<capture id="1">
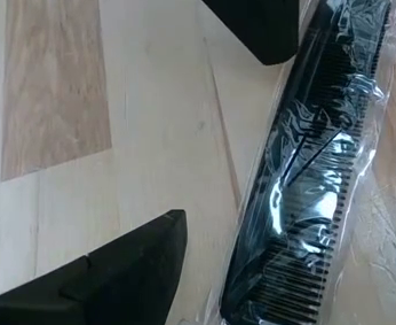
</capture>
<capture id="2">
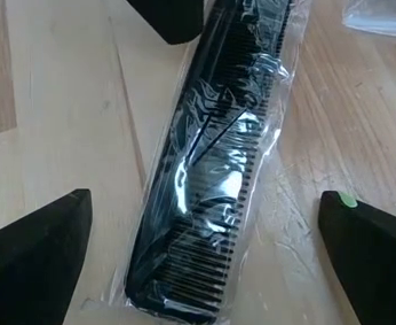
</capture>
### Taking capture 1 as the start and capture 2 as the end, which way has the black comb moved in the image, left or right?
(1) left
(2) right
(1) left

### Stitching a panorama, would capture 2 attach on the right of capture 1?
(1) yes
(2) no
(1) yes

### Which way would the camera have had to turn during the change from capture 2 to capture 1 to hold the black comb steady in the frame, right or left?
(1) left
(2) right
(2) right

